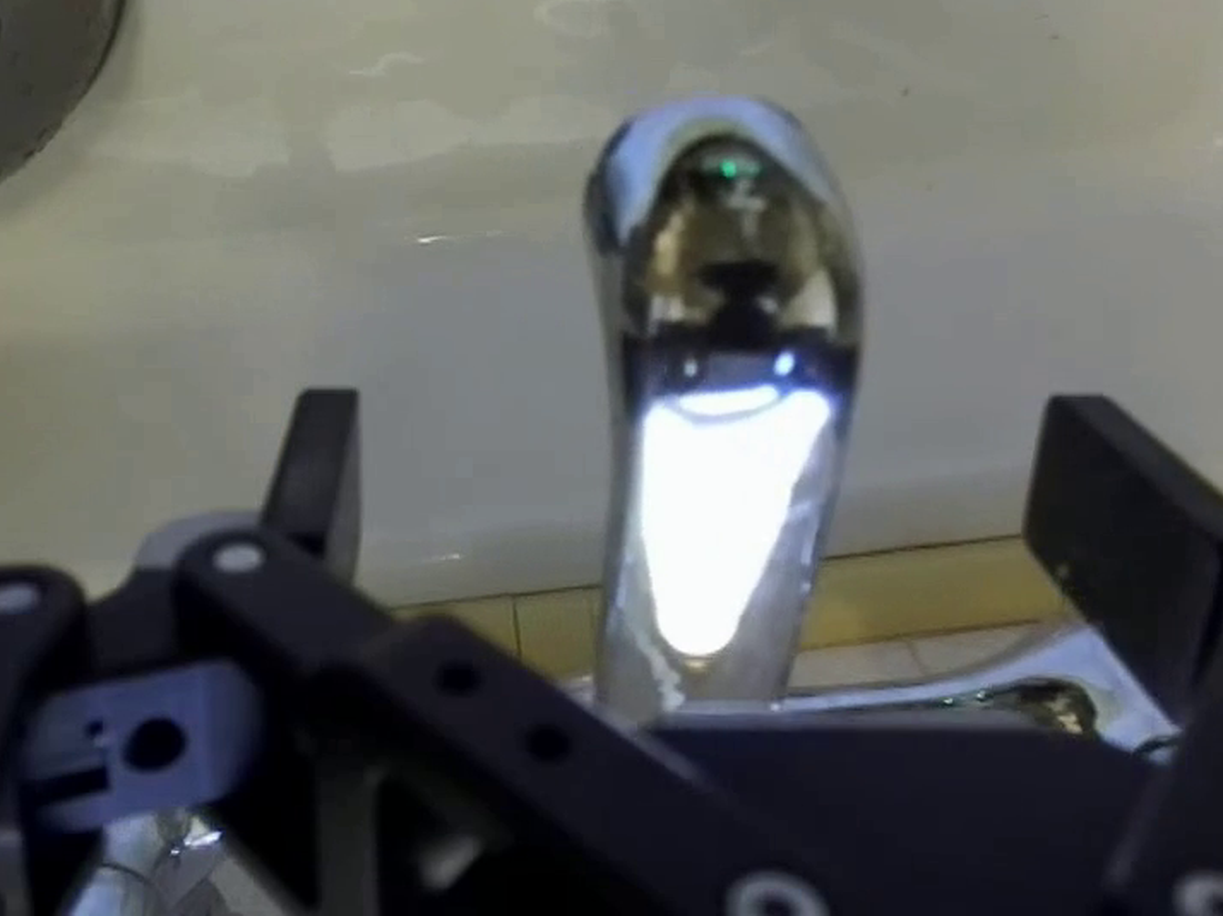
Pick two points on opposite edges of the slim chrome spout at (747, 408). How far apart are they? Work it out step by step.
Physical span ≈ 2.7 cm
Endpoints: (611, 411), (851, 406)
Apparent span = √((851 − 611)² + (411 − 406)²) = 240 px
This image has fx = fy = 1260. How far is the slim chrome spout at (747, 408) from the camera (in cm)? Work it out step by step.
Distance = focal length × physical span ÷ apparent span = 1260 × 2.7 ÷ 240 = 14.2 cm
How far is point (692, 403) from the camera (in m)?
0.139
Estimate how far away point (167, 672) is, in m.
0.112
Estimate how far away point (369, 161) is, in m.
0.512
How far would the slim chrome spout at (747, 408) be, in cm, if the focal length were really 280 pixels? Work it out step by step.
Distance = focal length × physical span ÷ apparent span = 280 × 2.7 ÷ 240 = 3.1 cm
